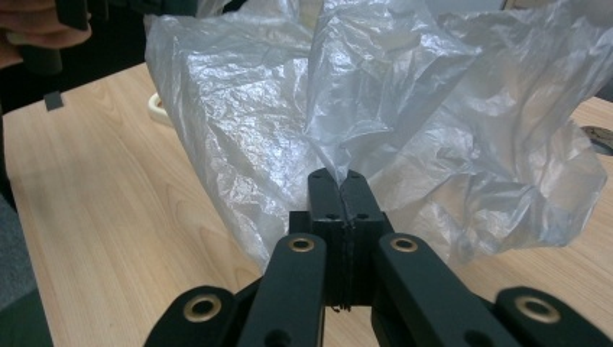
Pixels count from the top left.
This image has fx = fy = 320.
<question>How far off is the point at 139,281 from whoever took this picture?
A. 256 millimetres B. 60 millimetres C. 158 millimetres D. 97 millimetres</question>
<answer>A.</answer>
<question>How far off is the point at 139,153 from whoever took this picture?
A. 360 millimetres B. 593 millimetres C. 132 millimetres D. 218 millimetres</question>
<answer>A.</answer>
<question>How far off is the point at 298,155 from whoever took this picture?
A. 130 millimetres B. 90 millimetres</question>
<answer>A.</answer>
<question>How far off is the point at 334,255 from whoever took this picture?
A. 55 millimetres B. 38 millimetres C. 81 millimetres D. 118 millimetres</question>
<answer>C.</answer>
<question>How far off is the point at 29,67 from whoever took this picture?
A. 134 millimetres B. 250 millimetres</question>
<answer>B.</answer>
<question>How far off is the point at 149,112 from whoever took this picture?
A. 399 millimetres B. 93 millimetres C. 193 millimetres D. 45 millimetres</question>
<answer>A.</answer>
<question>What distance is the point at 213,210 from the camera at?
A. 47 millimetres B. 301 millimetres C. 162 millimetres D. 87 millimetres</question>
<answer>B.</answer>
